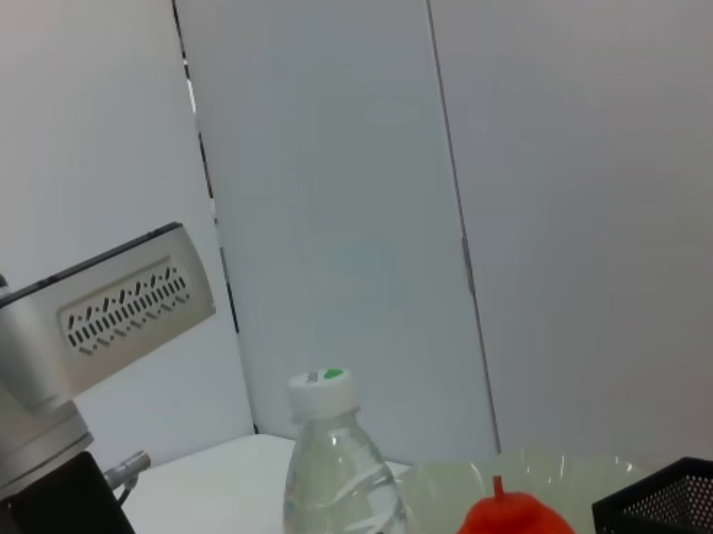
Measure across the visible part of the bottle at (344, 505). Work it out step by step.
Actual span ≈ 5.5 cm
Edge pixels: (284, 515), (398, 497)
Apparent span = √((398 − 284)² + (515 − 497)²) = 115 px
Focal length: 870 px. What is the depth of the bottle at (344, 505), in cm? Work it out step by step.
Distance = focal length × actual span ÷ apparent span = 870 × 5.5 ÷ 115 = 41.6 cm
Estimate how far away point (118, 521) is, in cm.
40.2
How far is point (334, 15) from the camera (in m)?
0.769
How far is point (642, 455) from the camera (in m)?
0.614
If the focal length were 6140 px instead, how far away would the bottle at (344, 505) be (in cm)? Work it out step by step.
Distance = focal length × actual span ÷ apparent span = 6140 × 5.5 ÷ 115 = 293.7 cm
